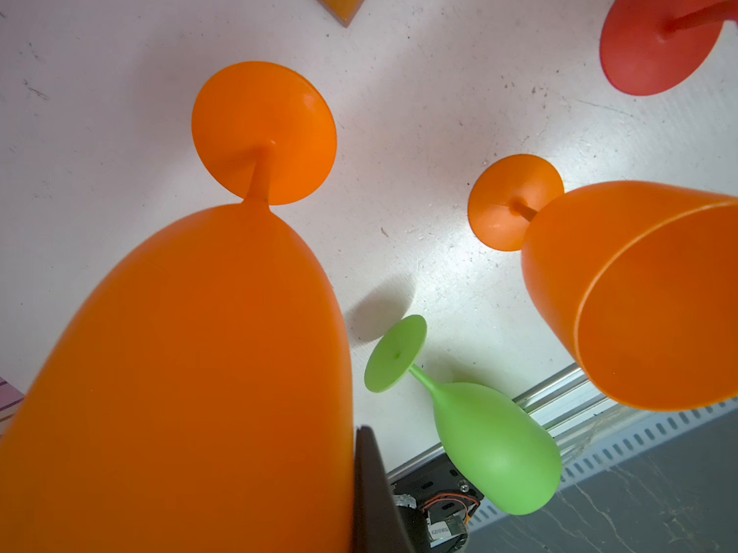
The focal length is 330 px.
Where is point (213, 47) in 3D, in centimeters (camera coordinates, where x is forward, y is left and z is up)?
(23.8, 12.0, 16.6)

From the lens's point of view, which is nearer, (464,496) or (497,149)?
(497,149)

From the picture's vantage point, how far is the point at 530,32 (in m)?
0.238

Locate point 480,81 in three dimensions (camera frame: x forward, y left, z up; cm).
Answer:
(24.9, -8.1, 13.6)

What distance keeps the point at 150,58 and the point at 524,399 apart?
451mm

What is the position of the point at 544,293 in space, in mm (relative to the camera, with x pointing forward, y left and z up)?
(160, -79, -7)

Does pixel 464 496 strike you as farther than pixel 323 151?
Yes

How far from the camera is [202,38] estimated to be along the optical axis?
235 mm

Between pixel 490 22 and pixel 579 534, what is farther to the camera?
pixel 579 534

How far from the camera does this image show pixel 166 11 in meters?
0.228

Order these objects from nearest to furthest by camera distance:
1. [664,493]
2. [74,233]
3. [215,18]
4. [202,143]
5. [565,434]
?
[202,143] < [215,18] < [74,233] < [565,434] < [664,493]

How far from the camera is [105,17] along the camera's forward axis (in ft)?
0.748

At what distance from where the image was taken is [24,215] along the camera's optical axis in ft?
0.933

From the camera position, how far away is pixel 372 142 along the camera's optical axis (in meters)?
0.264

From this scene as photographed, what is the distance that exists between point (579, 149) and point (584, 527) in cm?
41.6

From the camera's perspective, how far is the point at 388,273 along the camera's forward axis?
0.307 metres

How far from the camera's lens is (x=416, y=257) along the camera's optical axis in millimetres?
301

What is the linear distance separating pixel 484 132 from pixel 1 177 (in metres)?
0.432

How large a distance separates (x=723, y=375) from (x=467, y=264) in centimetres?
17.0

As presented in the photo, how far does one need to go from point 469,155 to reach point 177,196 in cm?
25.5

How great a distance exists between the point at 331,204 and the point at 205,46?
14.9 cm

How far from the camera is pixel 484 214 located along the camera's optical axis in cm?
28.5

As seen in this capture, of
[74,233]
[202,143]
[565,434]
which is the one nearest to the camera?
[202,143]
